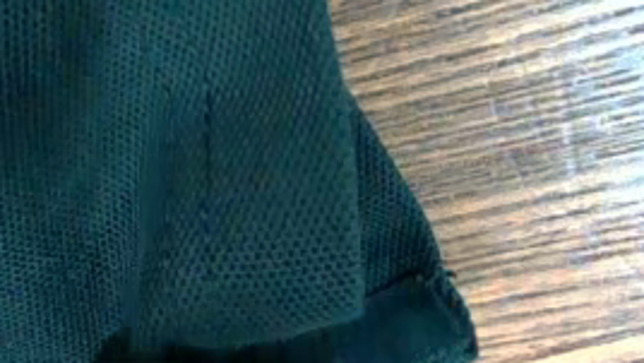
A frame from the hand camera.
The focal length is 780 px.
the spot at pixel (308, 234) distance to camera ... 96 millimetres
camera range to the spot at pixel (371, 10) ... 90 millimetres
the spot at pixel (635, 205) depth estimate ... 104 millimetres
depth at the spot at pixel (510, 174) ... 101 millimetres
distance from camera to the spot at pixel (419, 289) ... 103 millimetres
